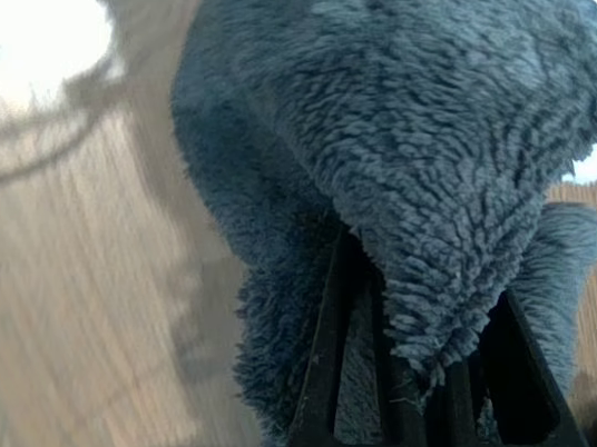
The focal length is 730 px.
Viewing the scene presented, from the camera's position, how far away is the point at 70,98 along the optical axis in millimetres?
440

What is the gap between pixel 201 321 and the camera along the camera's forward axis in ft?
1.65

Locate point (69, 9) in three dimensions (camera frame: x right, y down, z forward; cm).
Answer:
(-12.9, -12.1, 42.4)

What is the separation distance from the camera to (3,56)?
0.43 meters

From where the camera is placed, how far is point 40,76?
17.04 inches

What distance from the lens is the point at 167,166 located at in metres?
0.46

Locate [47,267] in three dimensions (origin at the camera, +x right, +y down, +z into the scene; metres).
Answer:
(-0.159, 0.028, 0.470)

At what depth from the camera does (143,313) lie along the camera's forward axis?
0.49 meters

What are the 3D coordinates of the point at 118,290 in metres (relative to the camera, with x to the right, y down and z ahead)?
(-0.118, 0.045, 0.484)

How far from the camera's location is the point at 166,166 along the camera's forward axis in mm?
463

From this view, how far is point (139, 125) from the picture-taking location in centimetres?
45.2

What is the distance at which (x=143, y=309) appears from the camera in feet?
1.61
